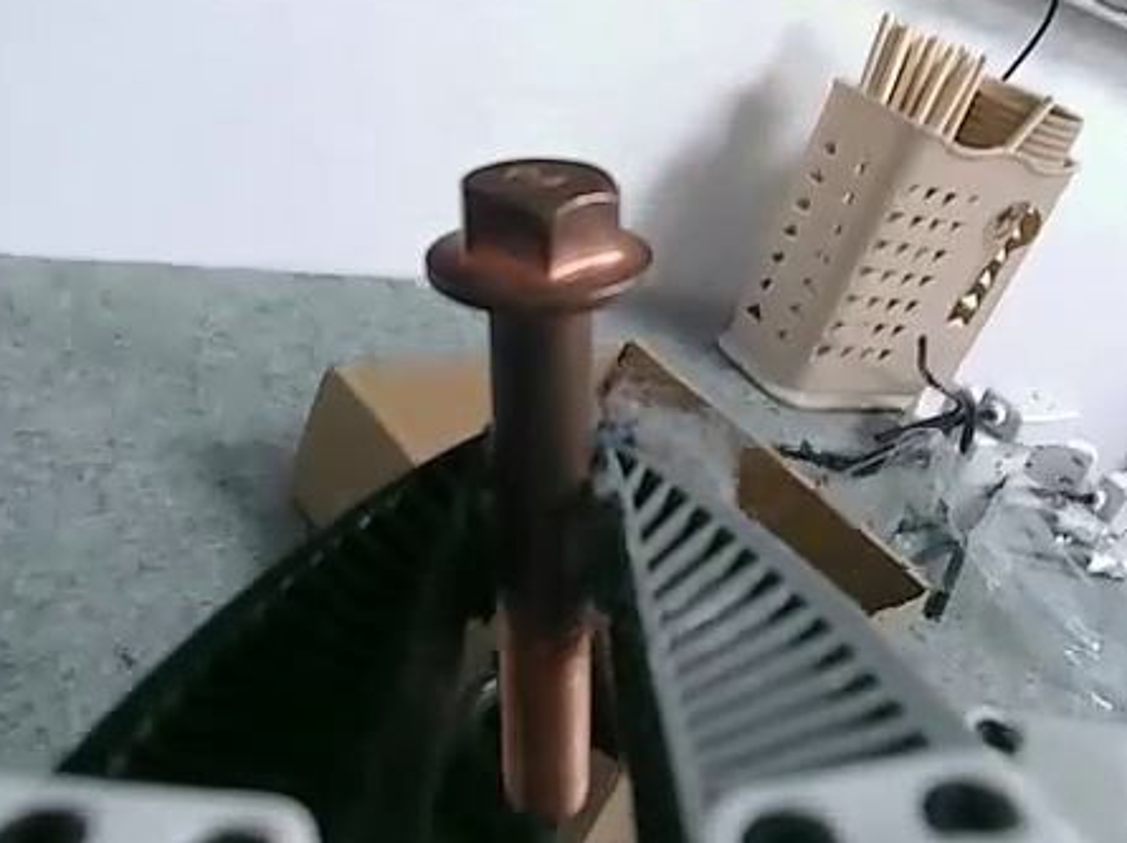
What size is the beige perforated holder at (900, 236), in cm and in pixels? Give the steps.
True span ≈ 15.7 cm
Edge pixels: (829, 406), (947, 143)
Span in the image = sqrt((947 - 829)^2 + (406 - 143)^2) = 288 px
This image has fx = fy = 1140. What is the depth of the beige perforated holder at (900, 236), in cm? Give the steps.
Depth = focal length * true span / span in the image = 1140 * 15.7 / 288 = 62.1 cm
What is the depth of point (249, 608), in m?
0.098
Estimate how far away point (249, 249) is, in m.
0.504
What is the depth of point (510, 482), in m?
0.112
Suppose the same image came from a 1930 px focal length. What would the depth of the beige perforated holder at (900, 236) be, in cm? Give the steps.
Depth = focal length * true span / span in the image = 1930 * 15.7 / 288 = 105.2 cm
